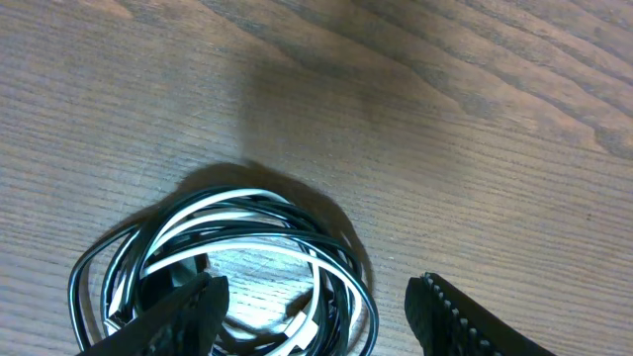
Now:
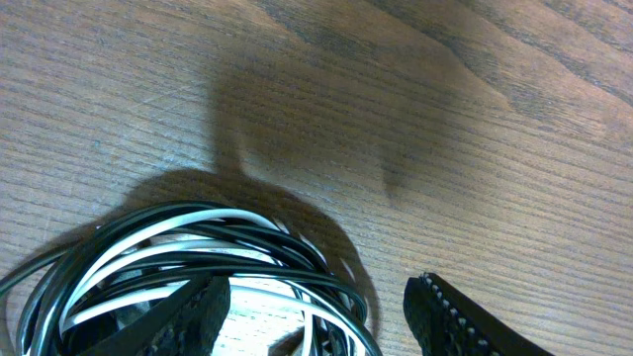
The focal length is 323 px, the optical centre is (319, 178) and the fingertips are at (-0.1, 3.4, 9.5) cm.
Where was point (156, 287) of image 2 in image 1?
[203, 245]
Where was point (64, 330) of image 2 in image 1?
[141, 277]
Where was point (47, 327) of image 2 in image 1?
[133, 277]
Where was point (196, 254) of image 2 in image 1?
[229, 222]
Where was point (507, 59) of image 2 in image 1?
[456, 75]
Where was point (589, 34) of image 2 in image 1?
[515, 54]
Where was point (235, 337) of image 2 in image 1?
[259, 297]
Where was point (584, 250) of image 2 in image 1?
[533, 221]
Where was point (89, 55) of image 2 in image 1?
[156, 84]
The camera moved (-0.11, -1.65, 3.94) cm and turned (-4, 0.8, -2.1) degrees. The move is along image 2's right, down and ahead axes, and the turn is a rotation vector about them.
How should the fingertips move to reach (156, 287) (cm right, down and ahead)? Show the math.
Same point in image 1: (203, 245)
Lens distortion: small
Corrected for the turn = (203, 245) rotated by (4, -0.8, 2.1) degrees = (197, 218)
Disparity in y = 218 - 287 = -69 px
Pixels from centre = 218 - 178 = 40 px
Depth = (focal length · move down - pixels from centre · move ahead) / disparity = (323 · (-1.65) - 40 · 3.94) / (-69) = (-532.95 - 157.6) / (-69) = -690.55 / (-69) = 10.0 cm
Right of the camera = (x - centre x) · depth / focal length = (156 - 319) · 10.0 / 323 = -5.0 cm
Down from the camera = (y - centre y) · depth / focal length = (287 - 178) · 10.0 / 323 = 3.4 cm
From the fingertips = (right, down, depth) - fingertips = (-5.0, 3.4, 10.0) - (-0.1, 3.4, 9.5) = (-4.9, 0.0, 0.5) cm
Between the fingers? maybe
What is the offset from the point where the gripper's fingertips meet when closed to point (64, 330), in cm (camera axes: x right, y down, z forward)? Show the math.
Same point in image 1: (141, 277)
Lens distortion: small
Corrected for the turn = (141, 277) rotated by (4, -0.8, 2.1) degrees = (135, 247)
Disparity in y = 247 - 330 = -83 px
Pixels from centre = 247 - 178 = 69 px
Depth = (focal length · move down - pixels from centre · move ahead) / disparity = (323 · (-1.65) - 69 · 3.94) / (-83) = (-532.95 - 271.86) / (-83) = -804.81 / (-83) = 9.7 cm
Right of the camera = (x - centre x) · depth / focal length = (64 - 319) · 9.7 / 323 = -7.7 cm
Down from the camera = (y - centre y) · depth / focal length = (330 - 178) · 9.7 / 323 = 4.6 cm
From the fingertips = (right, down, depth) - fingertips = (-7.7, 4.6, 9.7) - (-0.1, 3.4, 9.5) = (-7.6, 1.2, 0.2) cm
Between the fingers? no
